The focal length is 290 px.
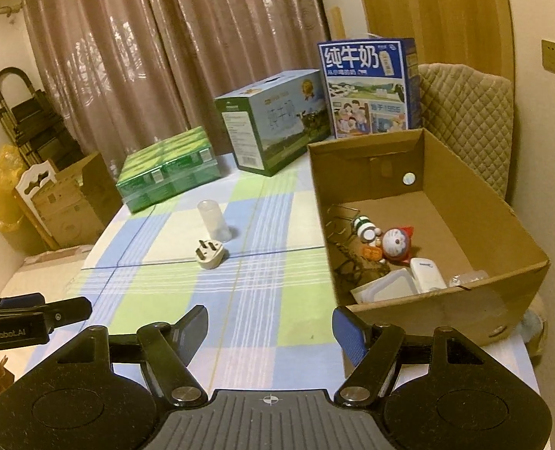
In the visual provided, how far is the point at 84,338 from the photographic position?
2.72 inches

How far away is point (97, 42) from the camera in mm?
1248

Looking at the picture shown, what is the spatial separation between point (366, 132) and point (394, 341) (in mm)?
705

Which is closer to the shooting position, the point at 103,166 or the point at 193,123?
the point at 103,166

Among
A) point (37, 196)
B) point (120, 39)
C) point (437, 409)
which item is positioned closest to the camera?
point (437, 409)

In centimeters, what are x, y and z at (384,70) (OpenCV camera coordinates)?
(24.3, -35.2, 55.2)

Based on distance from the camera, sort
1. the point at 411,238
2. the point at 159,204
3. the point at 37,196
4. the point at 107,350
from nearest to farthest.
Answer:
the point at 107,350, the point at 411,238, the point at 159,204, the point at 37,196

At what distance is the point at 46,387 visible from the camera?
0.142 feet

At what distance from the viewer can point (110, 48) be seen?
1.302m

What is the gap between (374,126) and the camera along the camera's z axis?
0.667 meters

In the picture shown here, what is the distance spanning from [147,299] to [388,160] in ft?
1.592

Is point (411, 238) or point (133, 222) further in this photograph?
point (133, 222)

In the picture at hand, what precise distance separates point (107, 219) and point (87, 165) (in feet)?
0.983

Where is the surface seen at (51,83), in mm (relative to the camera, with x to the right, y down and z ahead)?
(-1622, -1070, 1409)

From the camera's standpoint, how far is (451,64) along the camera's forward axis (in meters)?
0.616

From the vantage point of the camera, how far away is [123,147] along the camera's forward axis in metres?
1.706

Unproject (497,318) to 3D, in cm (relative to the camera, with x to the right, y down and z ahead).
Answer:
(22.3, 9.0, 21.5)

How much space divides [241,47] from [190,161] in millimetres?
1034

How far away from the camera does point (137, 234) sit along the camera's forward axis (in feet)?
2.052

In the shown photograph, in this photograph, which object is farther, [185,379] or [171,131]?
[171,131]

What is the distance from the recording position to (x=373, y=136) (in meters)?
0.453

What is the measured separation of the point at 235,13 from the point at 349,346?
1642 mm

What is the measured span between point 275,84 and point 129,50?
4.357 feet
